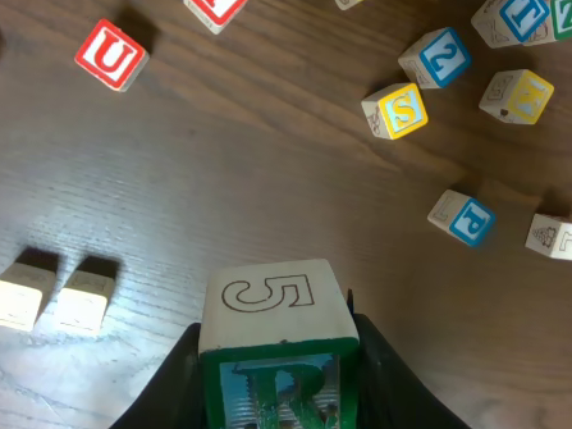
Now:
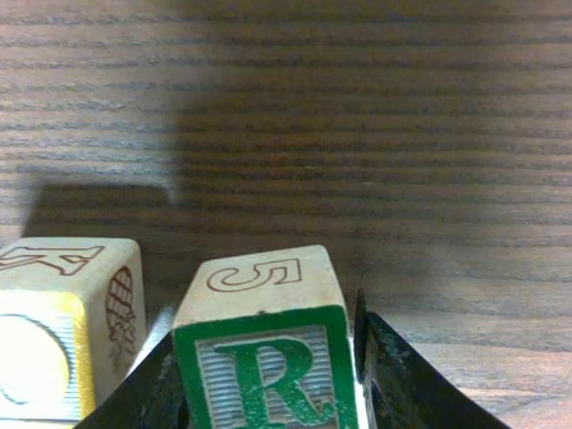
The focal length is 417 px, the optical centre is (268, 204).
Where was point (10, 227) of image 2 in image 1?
[70, 267]
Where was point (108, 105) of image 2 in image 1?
[117, 240]
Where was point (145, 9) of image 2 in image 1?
[137, 218]
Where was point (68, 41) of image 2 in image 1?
[110, 220]
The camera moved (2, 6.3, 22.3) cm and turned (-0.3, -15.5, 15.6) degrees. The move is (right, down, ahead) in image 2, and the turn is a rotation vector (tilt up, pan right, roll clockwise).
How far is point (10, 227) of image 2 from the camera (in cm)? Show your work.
Match in image 1: (70, 267)
Lens distortion: small
Without the rotation = (70, 267) rotated by (0.3, 15.5, -15.6) degrees = (215, 292)
Shift in x = 215 − 10 = 205 px
Pixels from centre = 215 − 268 = -53 px
Depth = (focal length × move right − pixels from centre × move ahead) / shift = (417 × 2 − (-53) × 22.3) / 205 = (834 − (-1181.9)) / 205 = 2015.9 / 205 = 9.8 cm
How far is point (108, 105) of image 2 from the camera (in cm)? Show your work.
Match in image 1: (117, 240)
Lens distortion: small
Without the rotation = (117, 240) rotated by (0.3, 15.5, -15.6) degrees = (248, 258)
Shift in y = 258 − 105 = 153 px
Pixels from centre = 258 − 204 = 54 px
Depth = (focal length × move down − pixels from centre × move ahead) / shift = (417 × 6.3 − 54 × 22.3) / 153 = (2627.1 − 1204.2) / 153 = 1422.9 / 153 = 9.3 cm
